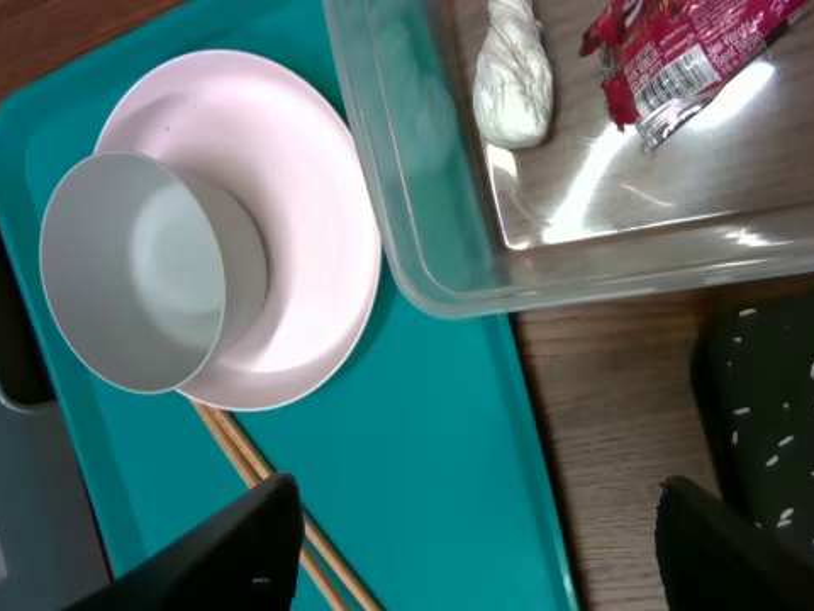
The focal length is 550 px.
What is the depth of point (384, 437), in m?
0.301
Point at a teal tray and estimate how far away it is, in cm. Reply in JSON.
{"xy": [407, 448], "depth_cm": 29.8}
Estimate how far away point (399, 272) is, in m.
0.177
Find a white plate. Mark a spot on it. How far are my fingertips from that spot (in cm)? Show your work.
Where the fingertips would meet: at (475, 505), depth ~ 9.5 cm
White plate: at (223, 116), depth ~ 29.6 cm
Forward = object depth - fingertip depth = 29.6 - 9.5 = 20.1 cm
Right of the fingertips ~ -13.7 cm
Down from the fingertips ~ -13.6 cm
Total distance = sqrt(forward**2 + right**2 + down**2) = sqrt(20.1**2 + (-13.7)**2 + (-13.6)**2) = 27.9 cm
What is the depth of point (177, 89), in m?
0.294
